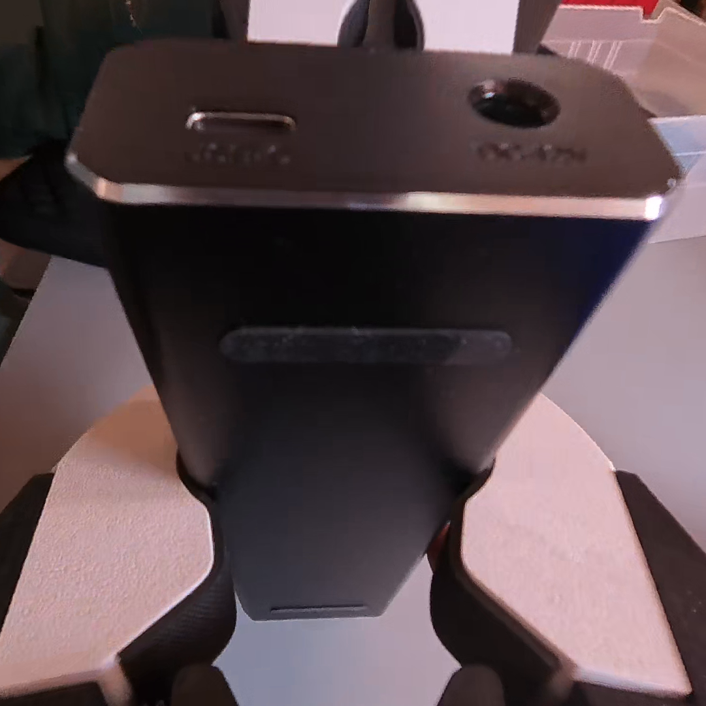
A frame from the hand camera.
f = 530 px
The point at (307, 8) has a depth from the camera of 5.0 inches.
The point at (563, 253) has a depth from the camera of 1.8 inches.
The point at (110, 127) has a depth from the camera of 1.7 inches.
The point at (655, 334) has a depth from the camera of 13.7 inches.
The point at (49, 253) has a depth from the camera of 12.8 inches.
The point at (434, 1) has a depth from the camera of 5.1 inches.
